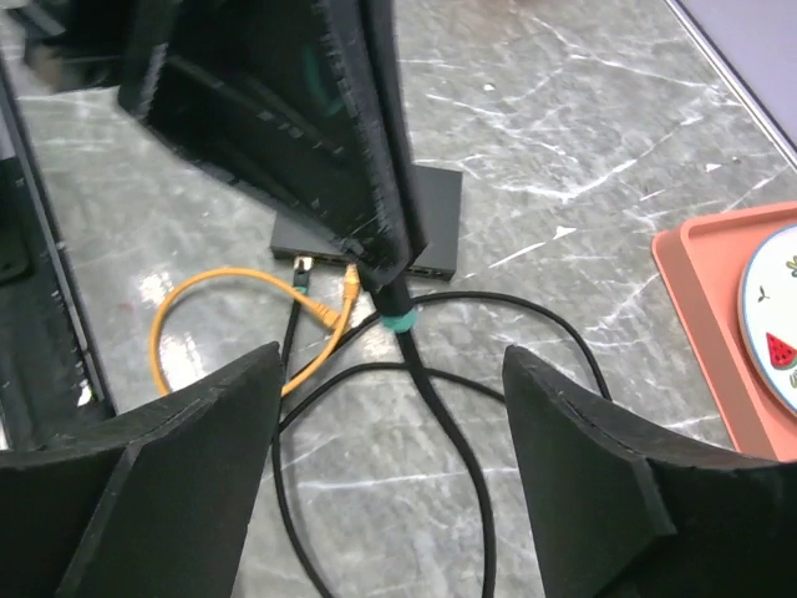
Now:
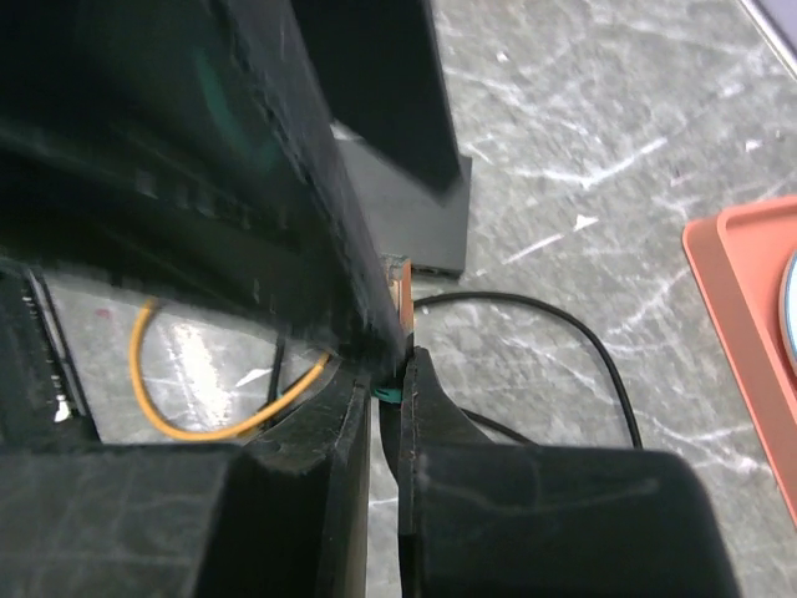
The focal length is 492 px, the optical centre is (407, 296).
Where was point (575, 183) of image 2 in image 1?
[555, 198]
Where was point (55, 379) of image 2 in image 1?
[78, 367]
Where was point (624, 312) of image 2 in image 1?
[600, 311]
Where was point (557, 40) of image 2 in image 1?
[537, 73]
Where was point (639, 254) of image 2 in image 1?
[613, 261]
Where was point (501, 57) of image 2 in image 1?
[487, 87]
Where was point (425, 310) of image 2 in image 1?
[420, 308]
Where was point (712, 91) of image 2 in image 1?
[676, 120]
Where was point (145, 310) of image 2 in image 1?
[164, 305]
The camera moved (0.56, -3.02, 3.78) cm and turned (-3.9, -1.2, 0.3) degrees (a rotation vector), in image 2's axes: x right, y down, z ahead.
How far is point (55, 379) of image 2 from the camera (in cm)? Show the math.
Match in image 1: (78, 367)
Lens distortion: small
Corrected for the turn = (78, 367) rotated by (3.9, 1.2, -0.3) degrees = (95, 334)
Parallax in y = 334 − 379 = -45 px
Pixels from centre = 334 − 296 = 38 px
Depth = (focal length × move down − pixels from centre × move ahead) ÷ parallax = (492 × (-3.02) − 38 × 3.78) ÷ (-45) = (-1485.84 − 143.64) ÷ (-45) = -1629.48 ÷ (-45) = 36.2 cm
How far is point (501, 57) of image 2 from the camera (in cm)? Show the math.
Match in image 1: (487, 87)
Lens distortion: small
Corrected for the turn = (487, 87) rotated by (3.9, 1.2, -0.3) degrees = (499, 45)
Parallax in y = 45 − 57 = -12 px
Pixels from centre = 45 − 296 = -251 px
Depth = (focal length × move down − pixels from centre × move ahead) ÷ parallax = (492 × (-3.02) − (-251) × 3.78) ÷ (-12) = (-1485.84 − (-948.78)) ÷ (-12) = -537.06 ÷ (-12) = 44.8 cm
